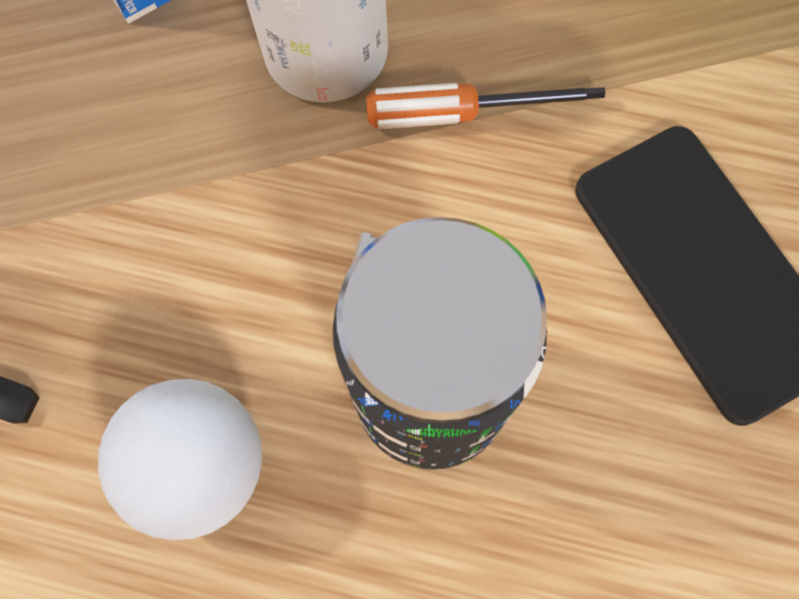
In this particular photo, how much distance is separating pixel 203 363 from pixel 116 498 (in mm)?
87

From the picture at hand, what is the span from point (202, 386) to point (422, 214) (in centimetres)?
14.2

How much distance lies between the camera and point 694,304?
1.286ft

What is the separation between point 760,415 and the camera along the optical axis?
0.377 m

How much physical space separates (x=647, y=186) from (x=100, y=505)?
0.301 m

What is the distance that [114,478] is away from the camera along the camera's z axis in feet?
1.059

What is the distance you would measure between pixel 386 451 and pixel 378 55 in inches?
7.78

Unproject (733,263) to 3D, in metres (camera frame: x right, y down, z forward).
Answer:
(0.161, -0.017, 0.398)

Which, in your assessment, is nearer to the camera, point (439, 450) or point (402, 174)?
point (439, 450)

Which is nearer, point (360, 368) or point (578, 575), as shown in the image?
point (360, 368)

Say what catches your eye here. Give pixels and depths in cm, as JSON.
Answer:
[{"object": "ball", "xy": [179, 459], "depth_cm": 31.7}, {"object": "jar", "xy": [438, 338], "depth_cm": 25.2}]

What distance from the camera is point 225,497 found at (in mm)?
329

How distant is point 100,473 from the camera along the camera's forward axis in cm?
33.3

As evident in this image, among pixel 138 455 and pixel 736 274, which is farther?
pixel 736 274

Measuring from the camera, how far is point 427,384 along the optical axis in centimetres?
24.8

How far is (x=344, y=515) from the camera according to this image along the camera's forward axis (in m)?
0.374

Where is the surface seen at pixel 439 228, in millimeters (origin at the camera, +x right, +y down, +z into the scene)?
(13, -23, 262)

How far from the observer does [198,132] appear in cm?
43.0
